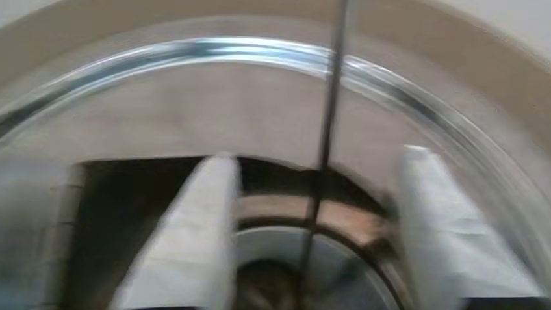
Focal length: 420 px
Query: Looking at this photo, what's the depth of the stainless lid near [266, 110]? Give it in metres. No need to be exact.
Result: 0.15 m
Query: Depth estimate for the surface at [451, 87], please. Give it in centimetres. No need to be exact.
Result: 15 cm
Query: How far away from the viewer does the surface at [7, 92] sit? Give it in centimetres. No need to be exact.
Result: 17 cm
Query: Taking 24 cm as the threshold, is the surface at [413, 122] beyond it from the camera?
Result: No
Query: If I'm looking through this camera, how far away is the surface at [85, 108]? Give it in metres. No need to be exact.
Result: 0.16 m
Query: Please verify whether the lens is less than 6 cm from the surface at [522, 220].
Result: No
